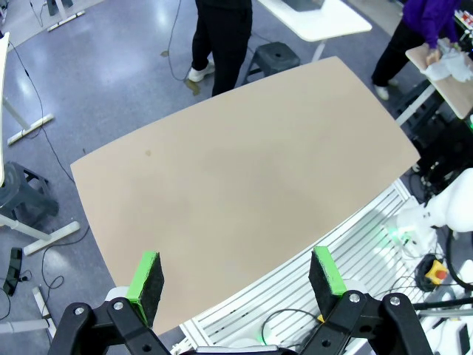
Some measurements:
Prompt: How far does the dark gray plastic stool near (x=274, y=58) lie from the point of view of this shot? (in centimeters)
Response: 167.7 centimetres.

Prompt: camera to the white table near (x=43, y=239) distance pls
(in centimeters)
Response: 138.9 centimetres.

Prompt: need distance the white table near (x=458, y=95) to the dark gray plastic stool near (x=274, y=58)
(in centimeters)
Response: 137.7 centimetres.

